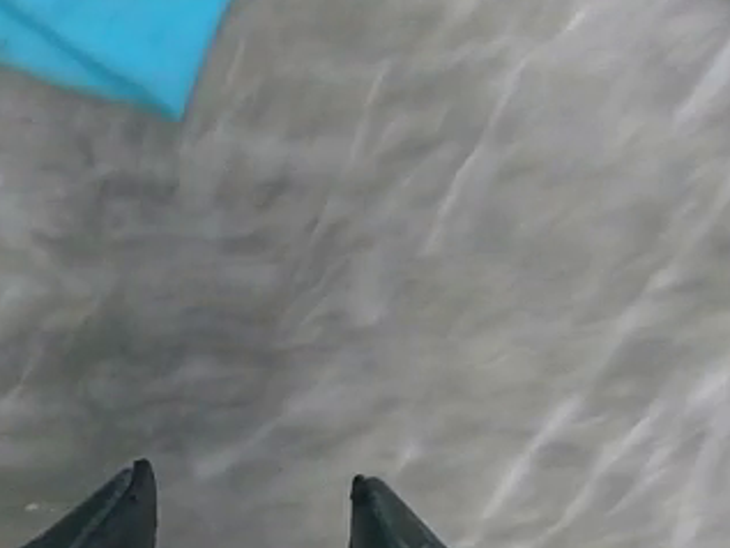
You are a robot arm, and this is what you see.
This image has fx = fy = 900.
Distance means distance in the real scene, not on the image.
As the crow flies, the spot at pixel (362, 19) to the spot at pixel (245, 526) is 11.9 centimeters.
As the crow flies, the spot at pixel (666, 189) to the spot at pixel (282, 392) is 11.6 centimeters.
As the crow flies, the spot at pixel (12, 208) to the spot at pixel (279, 542) is 10.5 centimeters.
The distance from the camera to the spot at pixel (279, 542) comes out to 22.0 centimeters.
